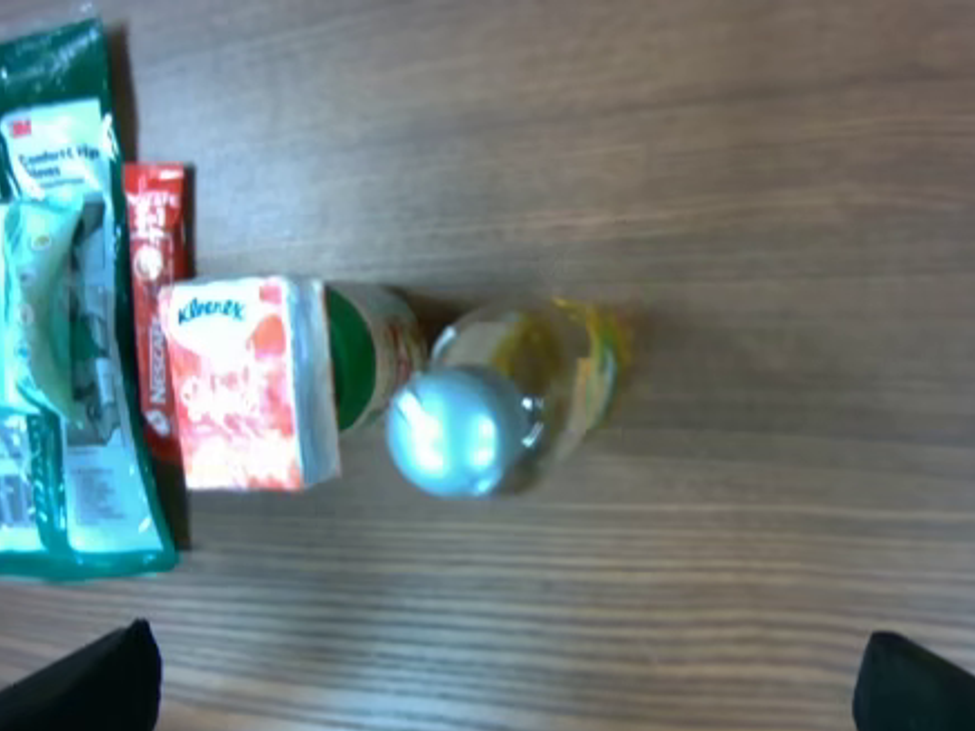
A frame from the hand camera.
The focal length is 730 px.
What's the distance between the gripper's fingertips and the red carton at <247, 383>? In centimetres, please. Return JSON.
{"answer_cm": 17.7}
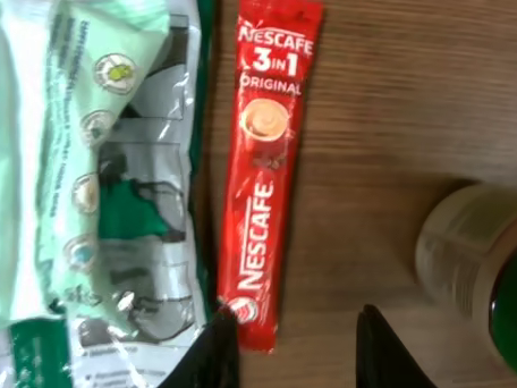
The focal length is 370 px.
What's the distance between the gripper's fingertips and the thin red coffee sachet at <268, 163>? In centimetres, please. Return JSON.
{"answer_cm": 7.7}
